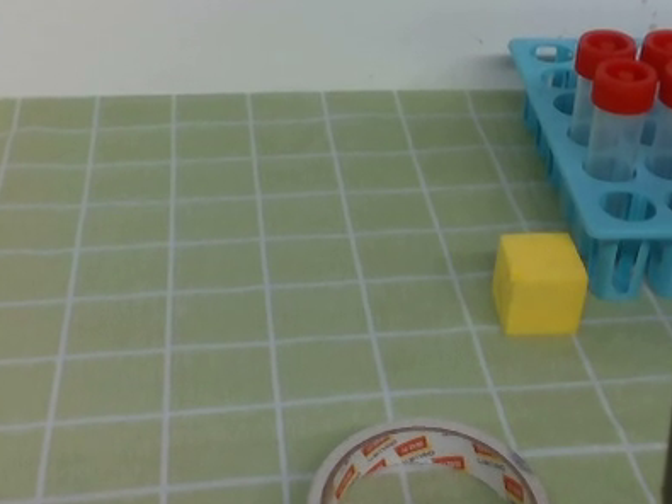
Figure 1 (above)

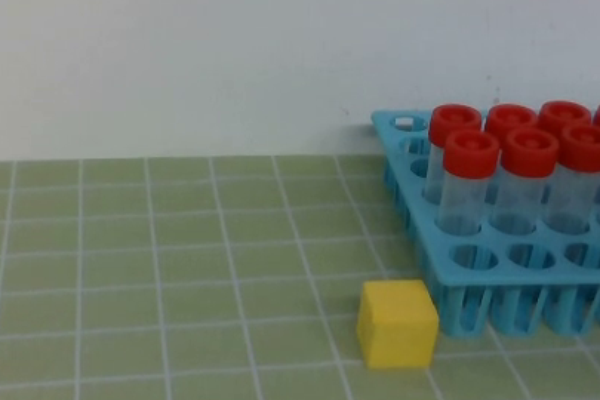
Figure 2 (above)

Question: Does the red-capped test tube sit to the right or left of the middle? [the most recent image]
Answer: right

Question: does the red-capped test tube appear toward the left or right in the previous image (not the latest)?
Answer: right

